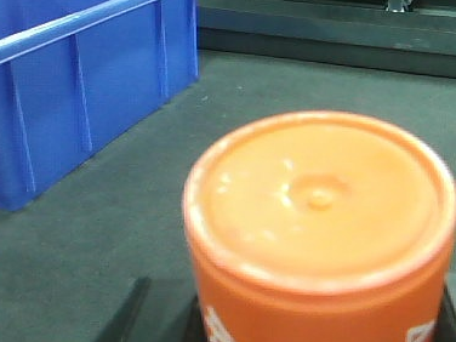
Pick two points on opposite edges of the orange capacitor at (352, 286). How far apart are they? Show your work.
Real span ≈ 3.8 cm
Endpoints: (197, 286), (443, 286)
Apparent span = 443 - 197 = 246 px
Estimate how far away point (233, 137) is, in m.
0.104
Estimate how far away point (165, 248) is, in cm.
56.1
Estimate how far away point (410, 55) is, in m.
1.015
